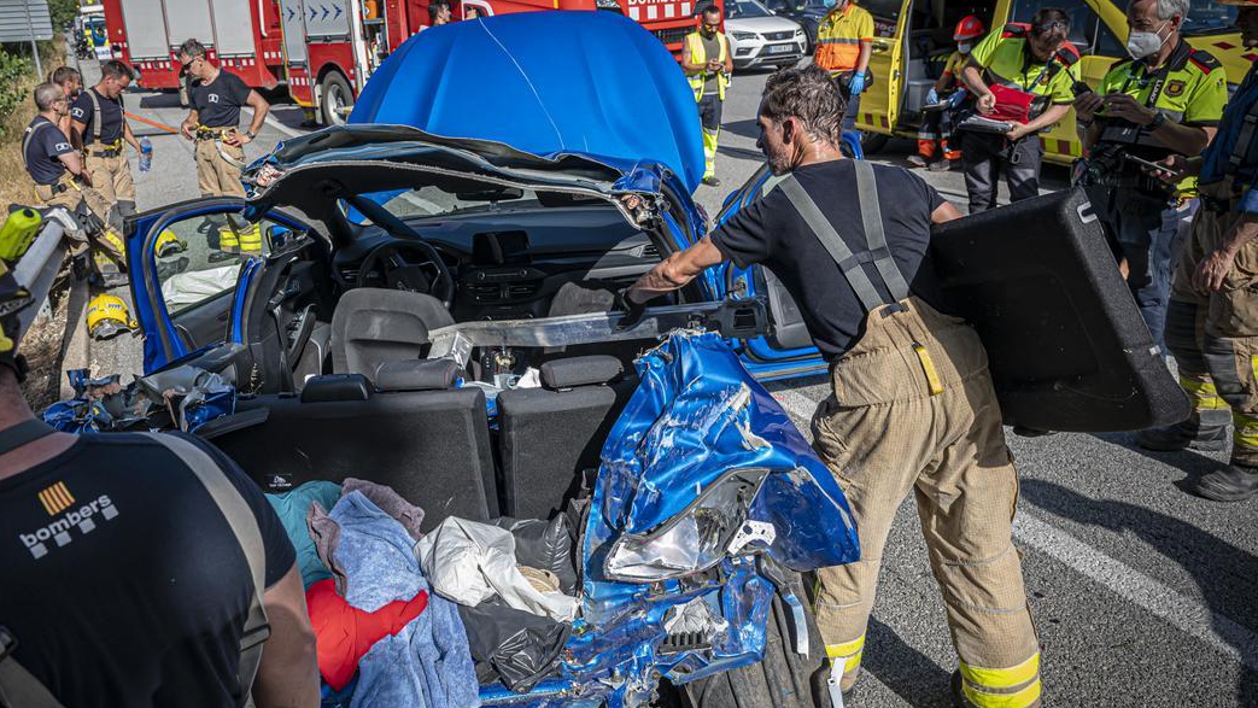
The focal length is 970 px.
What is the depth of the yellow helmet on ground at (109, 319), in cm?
564.8
